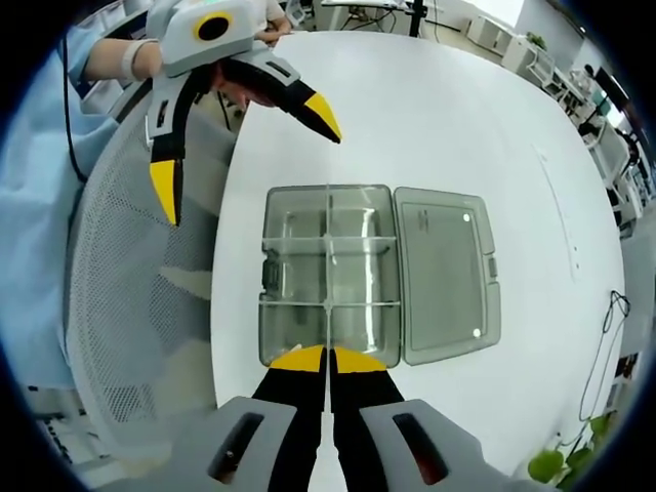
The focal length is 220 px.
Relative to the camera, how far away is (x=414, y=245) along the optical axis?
19.1 centimetres

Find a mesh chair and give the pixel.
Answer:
(134, 288)

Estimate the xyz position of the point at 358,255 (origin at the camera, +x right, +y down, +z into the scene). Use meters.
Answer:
(0.030, 0.005, 0.219)

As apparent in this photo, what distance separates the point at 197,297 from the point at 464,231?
32.9 centimetres

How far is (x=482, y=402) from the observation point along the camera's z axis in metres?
0.164

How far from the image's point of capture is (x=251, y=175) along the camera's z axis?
0.253 metres

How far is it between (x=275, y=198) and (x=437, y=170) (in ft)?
0.667

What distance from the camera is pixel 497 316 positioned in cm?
16.5

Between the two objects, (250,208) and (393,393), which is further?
(250,208)

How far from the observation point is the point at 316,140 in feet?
0.858

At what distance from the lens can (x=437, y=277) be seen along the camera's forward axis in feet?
0.607

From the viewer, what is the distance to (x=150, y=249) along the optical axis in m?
0.198

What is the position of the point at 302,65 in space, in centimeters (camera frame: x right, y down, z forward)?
(-5.3, -38.4, 32.5)

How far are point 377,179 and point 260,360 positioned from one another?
8.79 inches

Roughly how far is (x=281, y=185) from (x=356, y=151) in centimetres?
10.3

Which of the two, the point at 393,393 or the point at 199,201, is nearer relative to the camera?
the point at 393,393

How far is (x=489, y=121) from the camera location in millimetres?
269

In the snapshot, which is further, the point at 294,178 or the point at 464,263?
the point at 294,178
